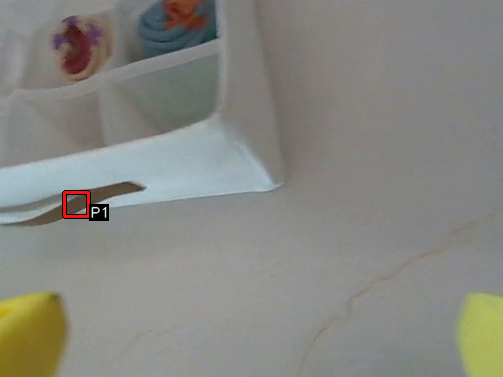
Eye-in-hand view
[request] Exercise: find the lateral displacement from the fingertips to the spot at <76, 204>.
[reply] Left 0.117 meters.
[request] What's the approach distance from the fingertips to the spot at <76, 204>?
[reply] 0.156 meters.
